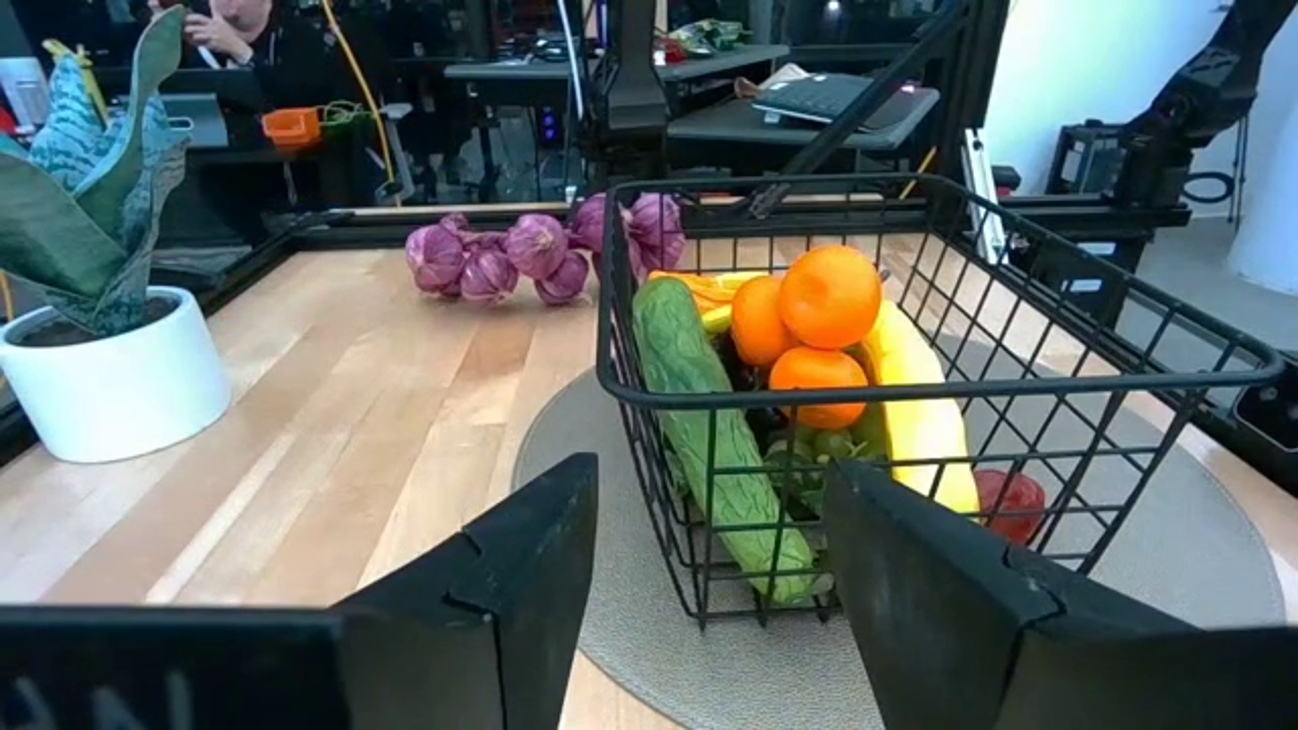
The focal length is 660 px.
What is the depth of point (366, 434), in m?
0.401
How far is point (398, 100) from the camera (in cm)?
245.0
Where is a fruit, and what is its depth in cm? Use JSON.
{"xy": [832, 286], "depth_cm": 28.7}
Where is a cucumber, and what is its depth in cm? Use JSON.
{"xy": [682, 366], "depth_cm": 30.5}
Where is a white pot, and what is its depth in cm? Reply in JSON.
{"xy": [118, 394], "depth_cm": 36.7}
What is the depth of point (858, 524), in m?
0.090
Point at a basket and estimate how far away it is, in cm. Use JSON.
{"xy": [1051, 434], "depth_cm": 37.8}
